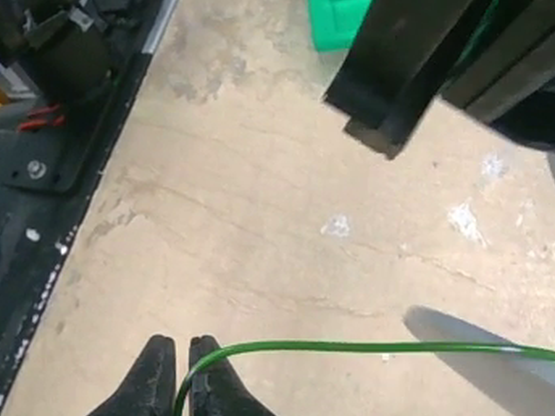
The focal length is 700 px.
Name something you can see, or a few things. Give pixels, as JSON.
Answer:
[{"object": "cable", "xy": [333, 345]}]

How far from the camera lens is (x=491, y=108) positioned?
12.3 cm

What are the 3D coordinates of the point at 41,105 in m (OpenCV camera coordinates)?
(-0.181, -0.078, 0.526)

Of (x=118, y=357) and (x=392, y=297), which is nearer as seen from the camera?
(x=392, y=297)

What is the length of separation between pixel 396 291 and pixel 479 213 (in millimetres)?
62

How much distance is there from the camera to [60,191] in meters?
0.486

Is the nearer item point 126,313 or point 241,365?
point 241,365

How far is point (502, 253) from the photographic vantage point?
0.382 metres

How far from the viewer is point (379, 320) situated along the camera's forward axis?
1.253ft

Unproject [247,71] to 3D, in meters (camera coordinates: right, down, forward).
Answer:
(-0.023, -0.094, 0.505)

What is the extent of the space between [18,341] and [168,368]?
360 mm

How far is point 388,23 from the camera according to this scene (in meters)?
0.097

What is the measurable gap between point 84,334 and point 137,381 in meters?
0.340

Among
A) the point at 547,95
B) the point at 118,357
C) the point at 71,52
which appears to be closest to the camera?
the point at 547,95

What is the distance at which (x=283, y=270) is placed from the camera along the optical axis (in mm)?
414

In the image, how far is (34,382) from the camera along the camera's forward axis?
423 mm

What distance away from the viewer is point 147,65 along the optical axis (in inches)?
21.28

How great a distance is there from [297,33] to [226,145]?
0.326 feet
